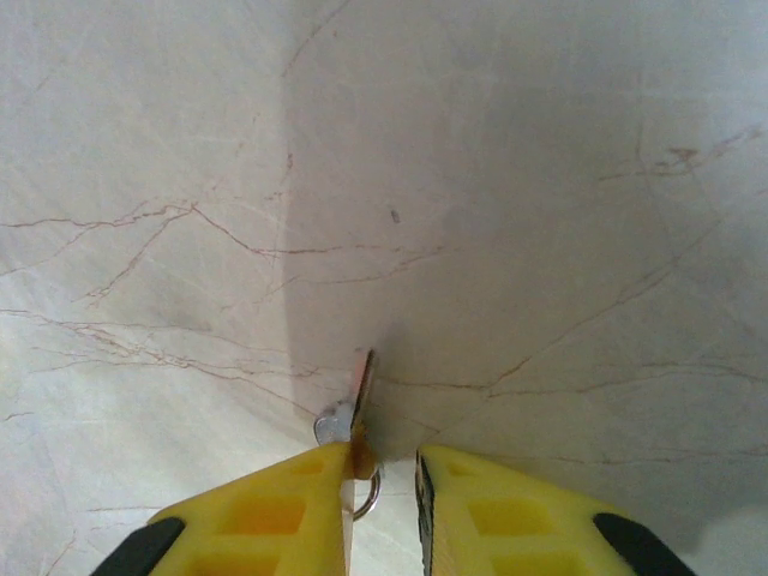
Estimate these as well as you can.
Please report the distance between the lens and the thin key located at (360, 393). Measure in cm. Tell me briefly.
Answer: Looks like 9.0 centimetres.
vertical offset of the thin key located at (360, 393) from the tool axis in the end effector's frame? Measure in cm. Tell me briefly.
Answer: Looks like 1.5 centimetres up.
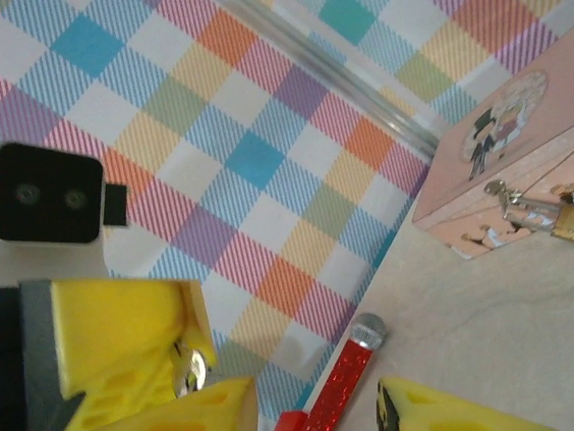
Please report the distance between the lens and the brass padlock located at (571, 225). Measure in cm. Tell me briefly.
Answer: Looks like 35.3 centimetres.
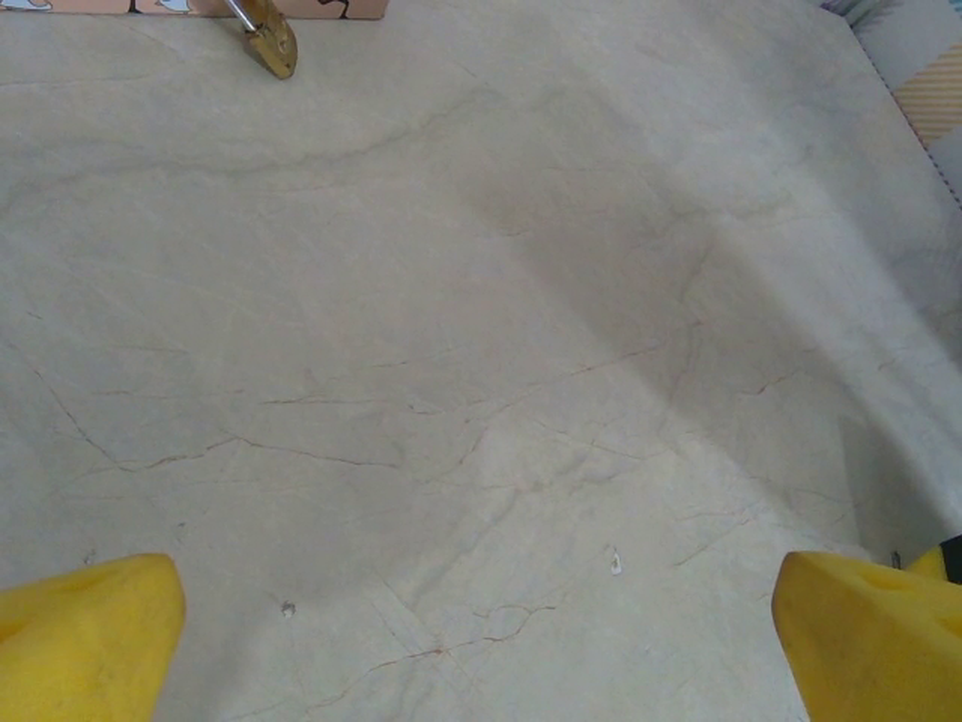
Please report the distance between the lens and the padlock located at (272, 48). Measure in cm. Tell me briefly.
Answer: Looks like 26.6 centimetres.
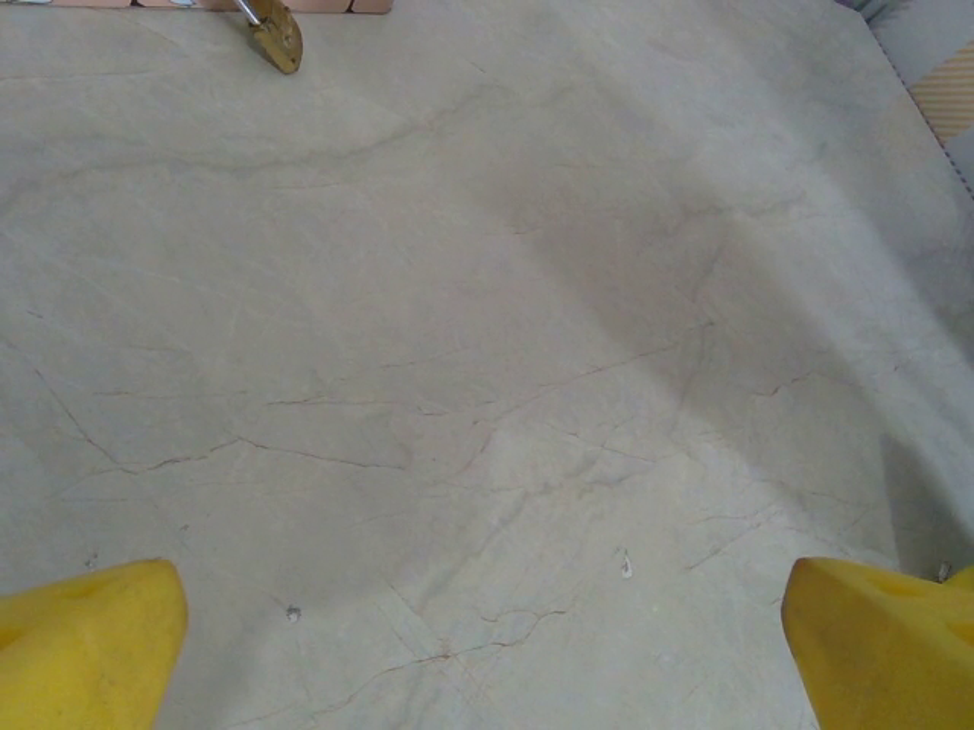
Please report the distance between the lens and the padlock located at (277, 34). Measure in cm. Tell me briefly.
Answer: Looks like 26.2 centimetres.
